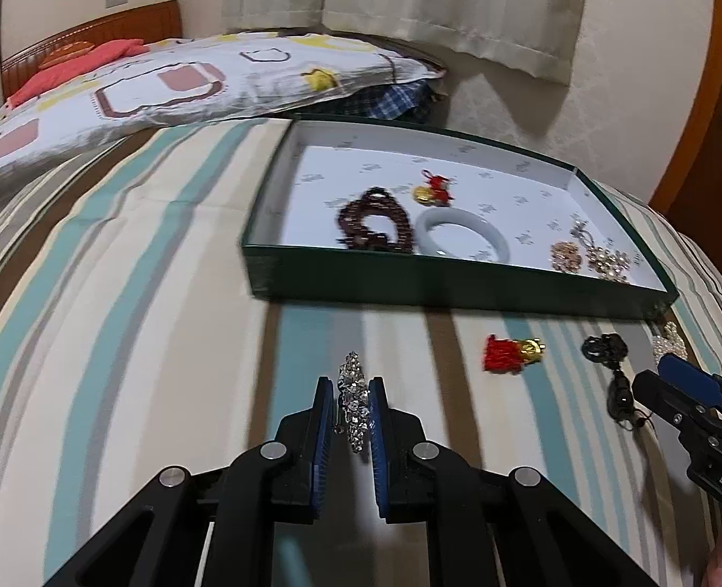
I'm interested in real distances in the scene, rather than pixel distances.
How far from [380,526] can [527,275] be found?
0.454 ft

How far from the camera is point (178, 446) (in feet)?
0.354

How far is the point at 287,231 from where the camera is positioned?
20.5 centimetres

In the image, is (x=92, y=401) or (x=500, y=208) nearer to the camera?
(x=92, y=401)

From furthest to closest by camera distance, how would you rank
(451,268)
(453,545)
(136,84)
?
(136,84), (451,268), (453,545)

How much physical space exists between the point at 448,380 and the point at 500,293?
0.191 feet

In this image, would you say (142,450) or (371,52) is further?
(371,52)

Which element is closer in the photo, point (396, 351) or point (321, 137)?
point (396, 351)

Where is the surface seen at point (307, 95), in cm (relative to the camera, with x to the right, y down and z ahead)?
(-10.8, -41.7, 59.2)

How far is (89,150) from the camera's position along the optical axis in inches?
12.57

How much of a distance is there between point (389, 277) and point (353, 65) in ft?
2.425

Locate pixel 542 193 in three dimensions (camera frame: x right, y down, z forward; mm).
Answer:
(202, -112, 313)

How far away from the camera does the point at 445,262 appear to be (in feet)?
0.496

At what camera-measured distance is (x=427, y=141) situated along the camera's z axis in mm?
306

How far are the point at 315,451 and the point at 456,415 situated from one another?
83 mm

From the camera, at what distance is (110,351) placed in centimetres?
12.9

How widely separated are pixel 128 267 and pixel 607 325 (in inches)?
12.91

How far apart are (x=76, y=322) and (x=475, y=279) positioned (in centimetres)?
22.3

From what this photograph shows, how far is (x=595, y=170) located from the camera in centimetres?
69.6

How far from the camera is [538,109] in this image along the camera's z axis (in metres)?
0.719

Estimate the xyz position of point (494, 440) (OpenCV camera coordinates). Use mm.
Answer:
(60, 65, 128)

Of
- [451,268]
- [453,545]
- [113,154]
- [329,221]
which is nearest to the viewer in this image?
[453,545]

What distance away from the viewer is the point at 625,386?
0.139m
